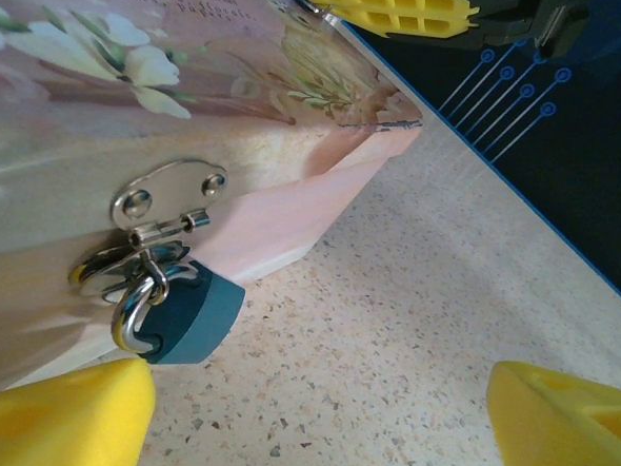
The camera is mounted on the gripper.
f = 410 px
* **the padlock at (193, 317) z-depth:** 82mm
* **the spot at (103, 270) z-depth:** 70mm
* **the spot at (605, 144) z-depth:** 498mm
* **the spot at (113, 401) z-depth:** 78mm
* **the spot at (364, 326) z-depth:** 192mm
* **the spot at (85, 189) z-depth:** 54mm
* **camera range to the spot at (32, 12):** 65mm
